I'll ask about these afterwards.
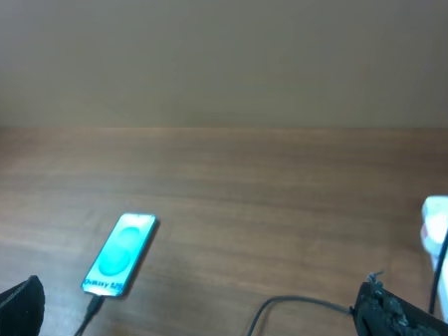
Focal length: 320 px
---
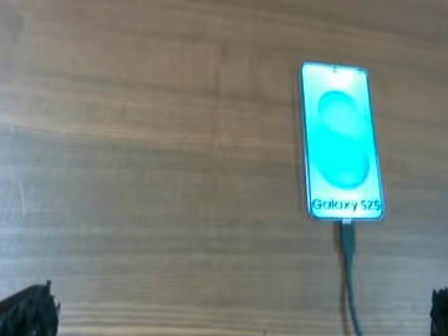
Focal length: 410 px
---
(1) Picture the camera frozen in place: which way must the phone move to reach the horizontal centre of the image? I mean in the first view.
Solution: Right.
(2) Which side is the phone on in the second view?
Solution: Right.
